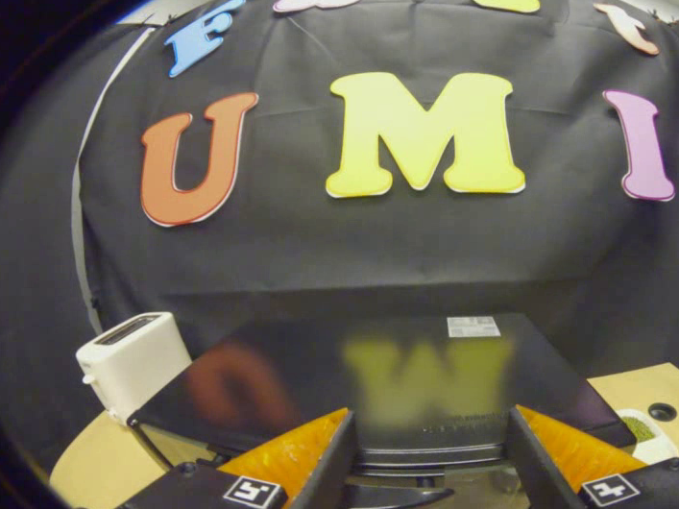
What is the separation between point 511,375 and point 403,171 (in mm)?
419

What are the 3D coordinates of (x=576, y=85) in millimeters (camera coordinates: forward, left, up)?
(406, -435, 443)

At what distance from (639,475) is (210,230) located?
65.3cm

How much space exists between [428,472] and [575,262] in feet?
1.684

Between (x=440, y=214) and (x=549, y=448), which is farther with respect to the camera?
(x=440, y=214)

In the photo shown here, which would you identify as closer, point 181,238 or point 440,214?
point 440,214

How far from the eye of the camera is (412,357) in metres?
0.224

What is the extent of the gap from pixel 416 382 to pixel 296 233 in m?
0.403

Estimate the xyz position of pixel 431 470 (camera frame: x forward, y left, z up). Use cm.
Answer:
(10.8, -3.5, -11.7)

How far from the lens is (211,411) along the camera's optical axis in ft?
0.585

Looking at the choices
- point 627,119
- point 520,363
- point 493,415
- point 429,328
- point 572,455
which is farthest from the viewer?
point 627,119

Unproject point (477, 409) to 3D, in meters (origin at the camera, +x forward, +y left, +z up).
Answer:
(0.144, -0.075, -0.103)

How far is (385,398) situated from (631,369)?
68.6 centimetres

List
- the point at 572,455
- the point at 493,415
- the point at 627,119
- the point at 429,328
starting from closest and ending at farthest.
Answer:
the point at 572,455, the point at 493,415, the point at 429,328, the point at 627,119

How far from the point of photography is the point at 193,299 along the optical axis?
0.590 m

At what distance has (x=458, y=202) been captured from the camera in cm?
48.2

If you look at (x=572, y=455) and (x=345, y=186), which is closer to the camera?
(x=572, y=455)

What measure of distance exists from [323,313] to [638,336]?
67.6 centimetres

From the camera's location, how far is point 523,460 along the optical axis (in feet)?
0.259

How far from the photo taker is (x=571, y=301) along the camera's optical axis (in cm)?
44.1

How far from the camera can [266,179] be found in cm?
55.0

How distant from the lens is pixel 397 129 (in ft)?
1.652

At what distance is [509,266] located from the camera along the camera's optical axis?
46.2cm
